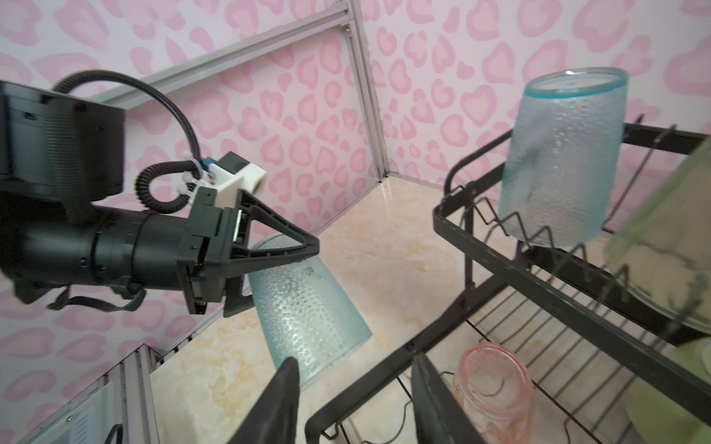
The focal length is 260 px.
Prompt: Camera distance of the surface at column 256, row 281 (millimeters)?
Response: It's 212mm away.

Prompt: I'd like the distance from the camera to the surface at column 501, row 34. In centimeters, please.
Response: Roughly 43.5cm.

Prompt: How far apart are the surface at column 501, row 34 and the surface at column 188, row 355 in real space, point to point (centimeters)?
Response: Around 78.0cm.

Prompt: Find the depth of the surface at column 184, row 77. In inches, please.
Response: The depth is 17.1in.

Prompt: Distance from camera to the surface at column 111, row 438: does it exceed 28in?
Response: No

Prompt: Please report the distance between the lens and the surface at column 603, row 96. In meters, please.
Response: Roughly 0.169m.

